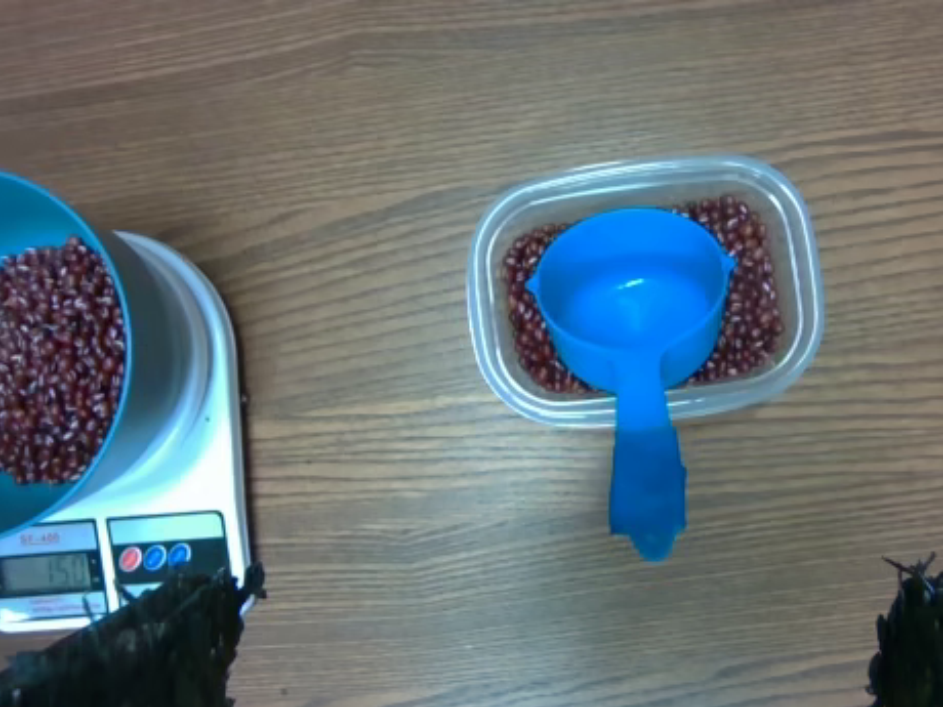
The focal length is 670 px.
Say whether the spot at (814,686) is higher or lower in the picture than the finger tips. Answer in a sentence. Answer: In the picture, the spot at (814,686) appears lower than the finger tips.
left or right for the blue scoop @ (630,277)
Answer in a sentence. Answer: To bring the tool in line with the blue scoop @ (630,277), nudge it right.
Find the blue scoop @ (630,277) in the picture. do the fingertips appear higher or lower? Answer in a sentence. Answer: The fingertips are lower in the picture.
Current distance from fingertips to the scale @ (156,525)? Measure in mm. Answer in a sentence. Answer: The separation between the fingertips and the scale measures 359 mm.
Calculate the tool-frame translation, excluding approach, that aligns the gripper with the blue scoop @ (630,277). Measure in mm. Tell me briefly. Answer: Go 29 mm to the right and 27 mm down.
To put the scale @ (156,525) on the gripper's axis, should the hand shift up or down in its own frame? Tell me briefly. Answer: The gripper should go down.
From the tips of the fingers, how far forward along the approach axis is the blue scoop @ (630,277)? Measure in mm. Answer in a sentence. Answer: In the pointing direction, the distance still to close between the jaws and the blue scoop @ (630,277) is 249 mm.
